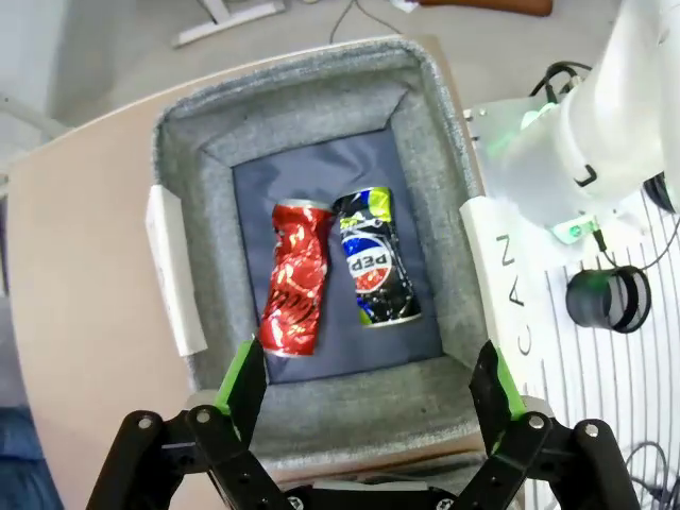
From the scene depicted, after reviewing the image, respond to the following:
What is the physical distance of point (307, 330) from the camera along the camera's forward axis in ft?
1.07

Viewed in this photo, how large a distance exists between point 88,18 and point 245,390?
1941 millimetres

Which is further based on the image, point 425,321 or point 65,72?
point 65,72

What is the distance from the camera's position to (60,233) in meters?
0.35

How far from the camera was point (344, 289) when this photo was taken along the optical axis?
0.34m

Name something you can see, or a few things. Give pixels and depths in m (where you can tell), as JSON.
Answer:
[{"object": "basket", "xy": [436, 128]}, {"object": "red can", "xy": [295, 278], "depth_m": 0.327}]

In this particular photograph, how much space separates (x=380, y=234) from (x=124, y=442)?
0.873 ft

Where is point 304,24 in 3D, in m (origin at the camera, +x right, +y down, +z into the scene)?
(-0.099, -0.873, 1.226)

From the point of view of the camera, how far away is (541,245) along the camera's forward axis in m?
0.40

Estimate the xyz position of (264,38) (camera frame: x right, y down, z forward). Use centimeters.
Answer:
(-24.3, -80.9, 121.5)

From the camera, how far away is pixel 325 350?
33.8 cm

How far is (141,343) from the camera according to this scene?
0.34 meters

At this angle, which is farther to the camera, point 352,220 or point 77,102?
point 77,102

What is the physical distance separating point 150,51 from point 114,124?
115.3 centimetres

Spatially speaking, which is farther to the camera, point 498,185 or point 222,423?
point 498,185

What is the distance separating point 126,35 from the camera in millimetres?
1228

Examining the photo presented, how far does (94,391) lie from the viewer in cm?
32.9

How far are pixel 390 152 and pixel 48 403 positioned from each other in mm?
448
